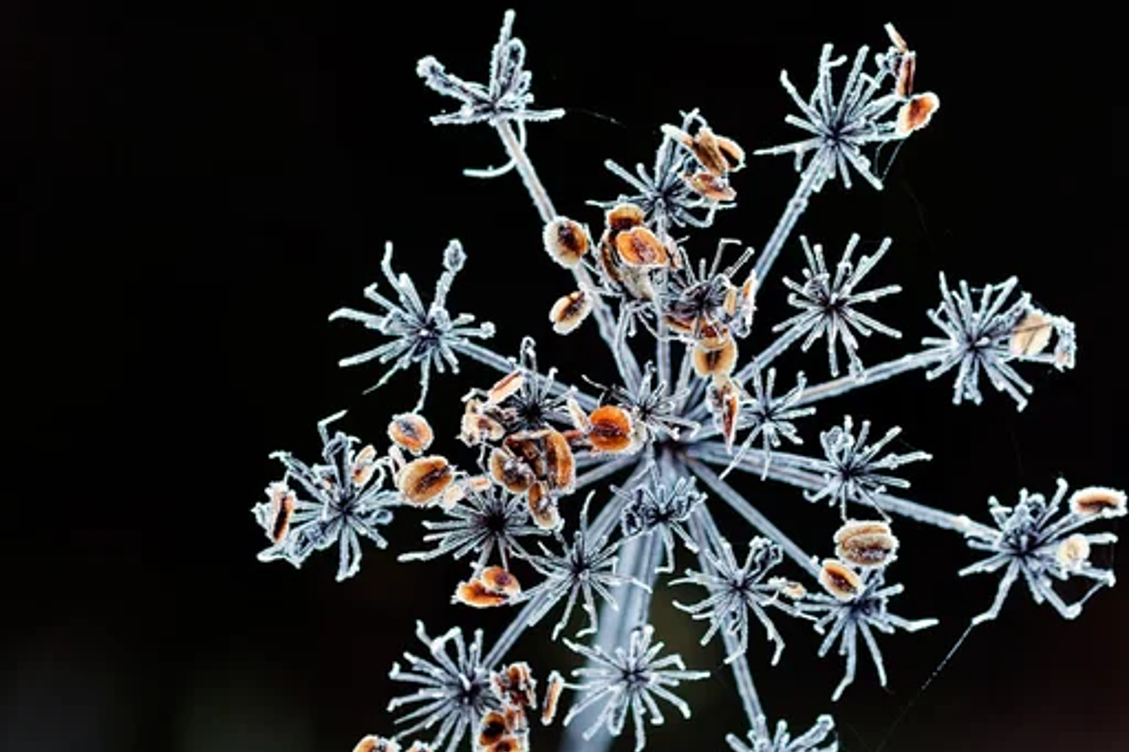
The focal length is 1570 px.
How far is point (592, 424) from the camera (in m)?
0.179
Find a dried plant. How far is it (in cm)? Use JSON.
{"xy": [671, 457], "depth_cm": 19.4}
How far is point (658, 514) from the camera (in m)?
0.180
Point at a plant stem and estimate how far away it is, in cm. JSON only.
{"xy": [578, 270], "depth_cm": 18.5}
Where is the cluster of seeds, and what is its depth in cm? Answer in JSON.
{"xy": [486, 744], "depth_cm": 18.8}
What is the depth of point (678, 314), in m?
0.177
